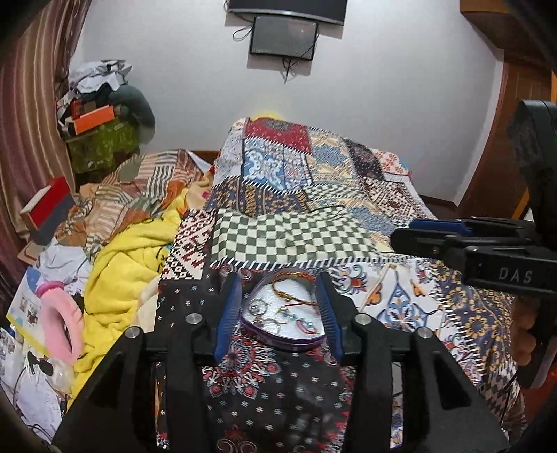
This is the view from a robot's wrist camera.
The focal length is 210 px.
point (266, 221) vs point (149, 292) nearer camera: Point (149, 292)
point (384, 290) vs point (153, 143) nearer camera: Point (384, 290)
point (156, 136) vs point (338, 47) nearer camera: Point (338, 47)
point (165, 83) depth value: 1101 mm
